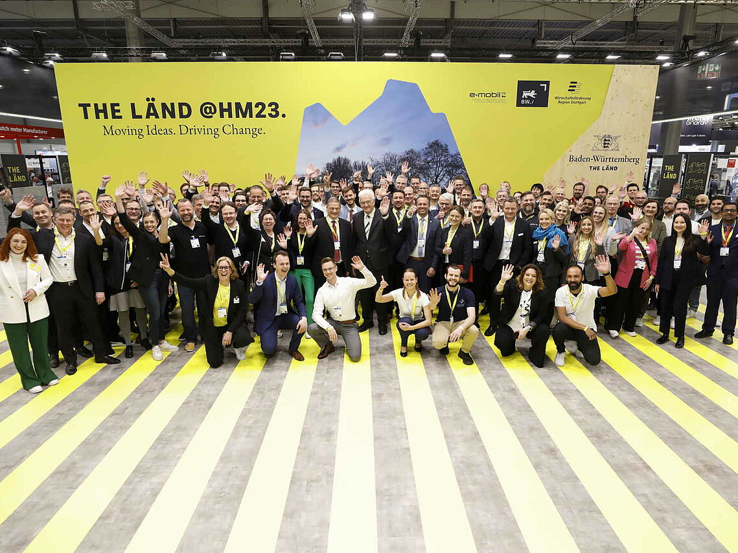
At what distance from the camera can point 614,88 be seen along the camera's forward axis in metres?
9.76

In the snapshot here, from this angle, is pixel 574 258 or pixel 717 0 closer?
pixel 574 258

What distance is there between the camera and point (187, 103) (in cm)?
959

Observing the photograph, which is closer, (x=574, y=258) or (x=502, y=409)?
(x=502, y=409)

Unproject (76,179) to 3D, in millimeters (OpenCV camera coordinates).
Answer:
(-6616, -2195, 9803)

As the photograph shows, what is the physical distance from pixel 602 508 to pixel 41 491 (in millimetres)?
4081

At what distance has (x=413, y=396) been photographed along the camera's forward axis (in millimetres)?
4537

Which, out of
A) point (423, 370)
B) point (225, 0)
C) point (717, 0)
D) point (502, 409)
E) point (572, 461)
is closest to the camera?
point (572, 461)

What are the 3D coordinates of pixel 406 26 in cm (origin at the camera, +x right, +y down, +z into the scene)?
(133, -890, 1541)

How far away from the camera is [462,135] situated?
9.95 metres

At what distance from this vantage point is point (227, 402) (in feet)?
14.6

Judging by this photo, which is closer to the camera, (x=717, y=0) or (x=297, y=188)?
(x=297, y=188)

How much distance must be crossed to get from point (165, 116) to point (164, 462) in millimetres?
8406

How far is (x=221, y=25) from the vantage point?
1686cm

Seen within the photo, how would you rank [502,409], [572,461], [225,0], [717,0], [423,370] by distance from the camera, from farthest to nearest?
[225,0], [717,0], [423,370], [502,409], [572,461]

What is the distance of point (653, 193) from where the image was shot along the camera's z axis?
1582cm

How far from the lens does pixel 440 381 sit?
4.85 metres

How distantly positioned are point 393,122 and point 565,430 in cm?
780

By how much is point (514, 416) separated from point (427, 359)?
57.3 inches

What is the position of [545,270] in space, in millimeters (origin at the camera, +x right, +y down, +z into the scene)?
(2379, -84, 5846)

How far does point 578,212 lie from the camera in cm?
704

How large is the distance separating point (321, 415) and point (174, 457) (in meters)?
1.31

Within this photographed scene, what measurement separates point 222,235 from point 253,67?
5.53m
